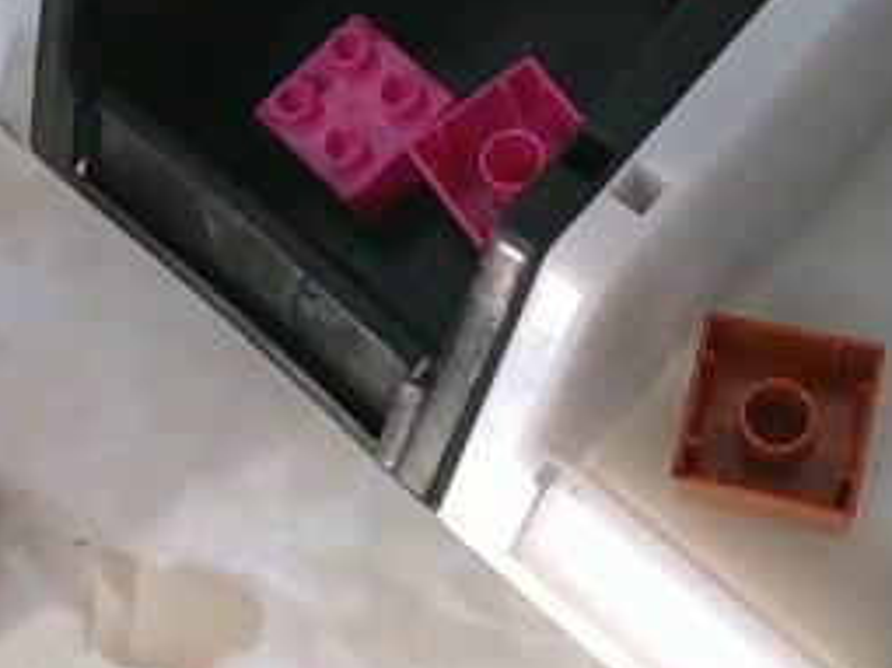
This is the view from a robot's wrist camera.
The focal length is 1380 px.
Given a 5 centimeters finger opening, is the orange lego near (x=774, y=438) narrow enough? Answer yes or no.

Yes.

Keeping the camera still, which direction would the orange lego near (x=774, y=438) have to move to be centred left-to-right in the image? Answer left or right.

Left.

